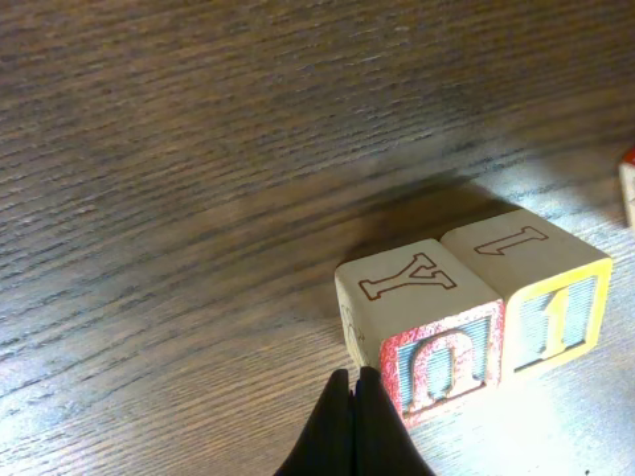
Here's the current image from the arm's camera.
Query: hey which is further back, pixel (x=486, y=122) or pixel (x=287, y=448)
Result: pixel (x=287, y=448)
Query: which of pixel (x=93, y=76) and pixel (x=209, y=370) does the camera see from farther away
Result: pixel (x=209, y=370)
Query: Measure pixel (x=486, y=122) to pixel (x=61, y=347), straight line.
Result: about 11.3 cm
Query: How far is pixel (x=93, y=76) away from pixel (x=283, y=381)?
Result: about 8.7 cm
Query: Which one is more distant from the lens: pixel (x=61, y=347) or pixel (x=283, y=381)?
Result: pixel (x=283, y=381)
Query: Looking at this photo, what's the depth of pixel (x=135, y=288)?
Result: about 9.9 cm
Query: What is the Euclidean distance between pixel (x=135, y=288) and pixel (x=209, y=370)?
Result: about 3.0 cm
